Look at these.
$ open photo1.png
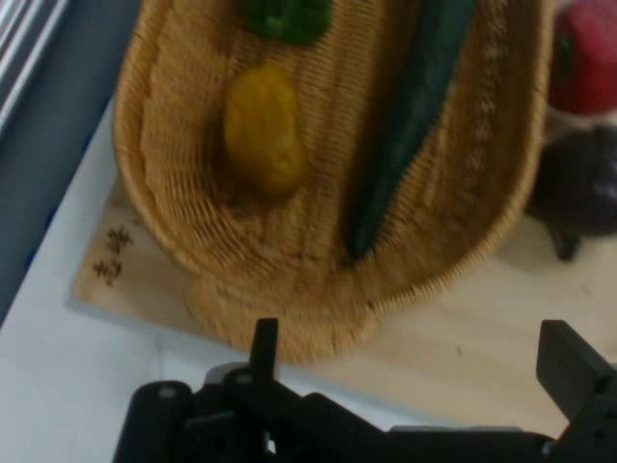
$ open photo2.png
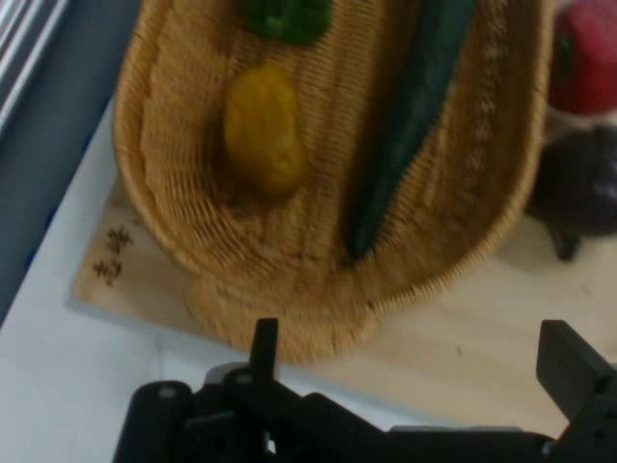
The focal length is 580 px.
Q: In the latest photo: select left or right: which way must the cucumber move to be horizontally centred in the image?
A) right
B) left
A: B)
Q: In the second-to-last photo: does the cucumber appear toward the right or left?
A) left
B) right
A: B)
